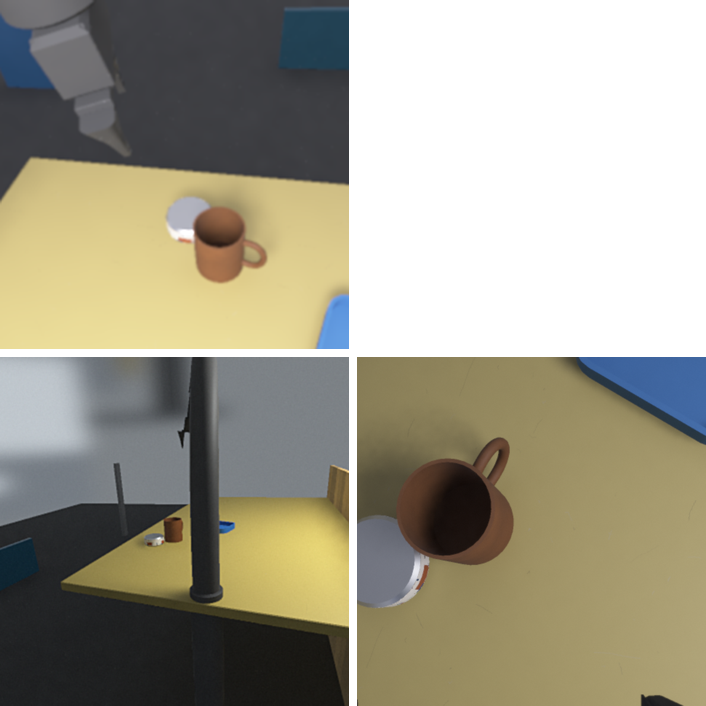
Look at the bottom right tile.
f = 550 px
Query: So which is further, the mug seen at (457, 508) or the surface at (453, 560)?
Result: The mug seen at (457, 508) is deeper.
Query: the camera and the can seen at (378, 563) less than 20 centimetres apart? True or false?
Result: False
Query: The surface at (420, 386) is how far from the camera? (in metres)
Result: Estimated at 0.539 metres.
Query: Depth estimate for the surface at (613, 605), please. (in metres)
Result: Roughly 0.495 metres from the viewpoint.
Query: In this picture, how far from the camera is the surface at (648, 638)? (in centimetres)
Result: Roughly 48.8 centimetres.
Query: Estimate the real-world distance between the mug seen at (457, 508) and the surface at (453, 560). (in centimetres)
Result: That's roughly 8.9 centimetres.
